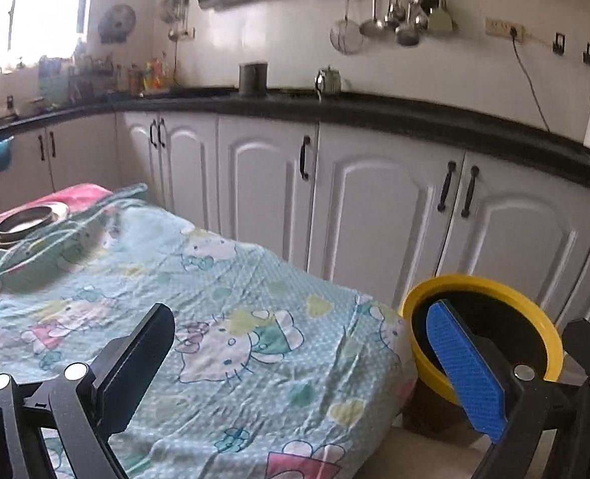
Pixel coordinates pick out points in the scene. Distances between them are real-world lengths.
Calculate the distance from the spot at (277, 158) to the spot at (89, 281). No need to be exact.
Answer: About 69 centimeters, straight-line.
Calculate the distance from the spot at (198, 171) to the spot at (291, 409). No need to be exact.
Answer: About 108 centimeters, straight-line.
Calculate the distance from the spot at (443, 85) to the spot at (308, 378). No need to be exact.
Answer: About 122 centimeters, straight-line.
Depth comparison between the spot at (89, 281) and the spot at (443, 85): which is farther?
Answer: It's the spot at (443, 85).
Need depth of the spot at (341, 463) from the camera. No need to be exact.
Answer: Looks like 18 centimeters.
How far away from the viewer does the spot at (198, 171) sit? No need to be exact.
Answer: It's roughly 115 centimeters from the lens.
